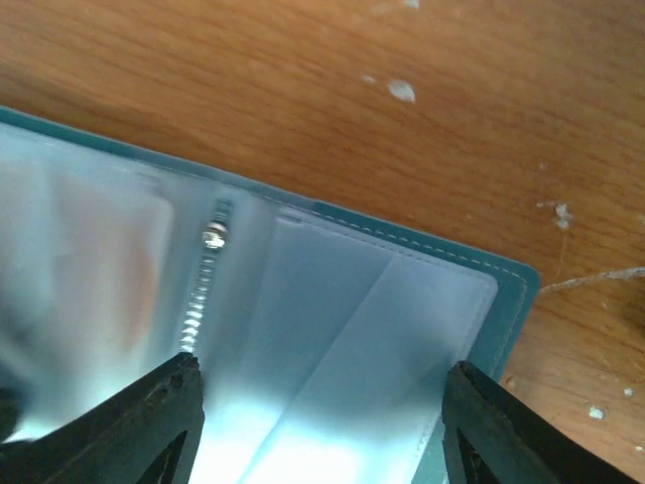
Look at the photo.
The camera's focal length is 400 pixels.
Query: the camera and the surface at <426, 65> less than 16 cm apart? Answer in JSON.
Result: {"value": true}
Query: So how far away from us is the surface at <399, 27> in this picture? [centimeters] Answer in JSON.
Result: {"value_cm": 8.6}
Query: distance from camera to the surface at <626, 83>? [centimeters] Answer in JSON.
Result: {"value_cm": 8.7}
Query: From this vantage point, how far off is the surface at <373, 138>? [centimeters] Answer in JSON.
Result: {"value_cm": 9.1}
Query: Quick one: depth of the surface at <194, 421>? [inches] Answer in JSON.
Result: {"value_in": 3.5}
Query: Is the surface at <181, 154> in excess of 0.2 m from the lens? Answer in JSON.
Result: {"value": false}
